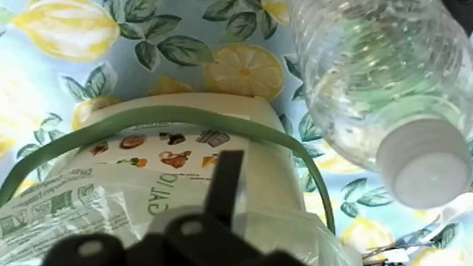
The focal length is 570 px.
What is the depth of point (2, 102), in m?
0.567
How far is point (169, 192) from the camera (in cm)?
38.0
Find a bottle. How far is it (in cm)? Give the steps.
Location: (375, 28)
Endpoints: (301, 67), (466, 35)
Size in pixels = √((466 − 301)² + (67 − 35)²) = 168 px
Physical size ≈ 6.2 cm
Depth = focal length × physical size ÷ size in pixels = 570 × 6.2 ÷ 168 = 21.0 cm
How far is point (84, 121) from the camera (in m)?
0.581
